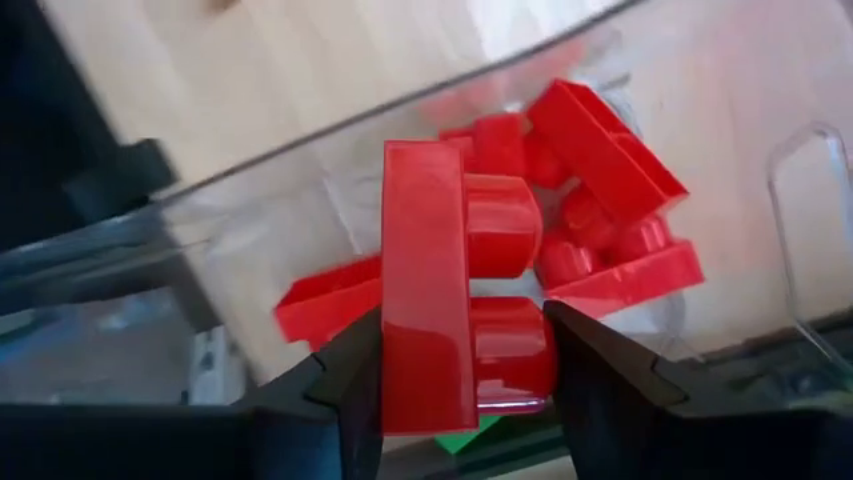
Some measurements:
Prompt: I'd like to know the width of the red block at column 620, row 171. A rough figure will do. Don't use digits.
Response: Twenty-six millimetres.

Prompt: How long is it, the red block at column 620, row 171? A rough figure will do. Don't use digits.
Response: Sixty-six millimetres.

